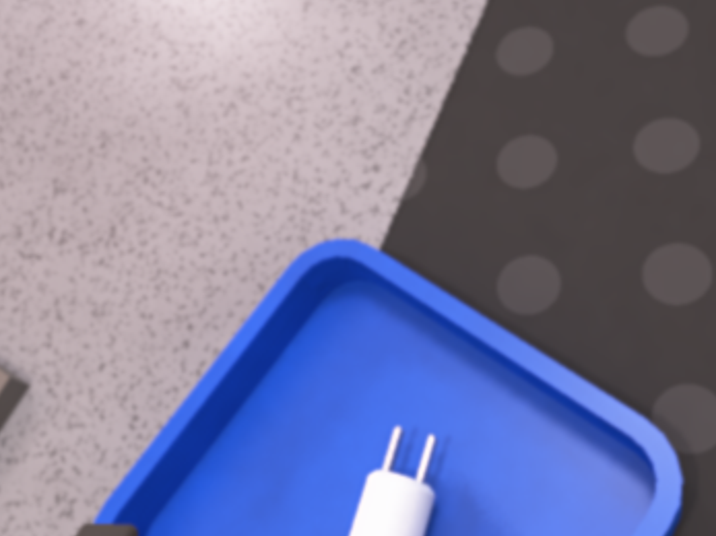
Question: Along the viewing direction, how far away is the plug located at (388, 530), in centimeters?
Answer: 28.7 centimeters

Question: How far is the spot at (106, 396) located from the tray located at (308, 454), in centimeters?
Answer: 9.8 centimeters

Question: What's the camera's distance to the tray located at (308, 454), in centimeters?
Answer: 33.3 centimeters

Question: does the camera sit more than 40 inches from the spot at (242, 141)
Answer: nope

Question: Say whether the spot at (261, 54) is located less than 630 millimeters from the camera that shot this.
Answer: yep

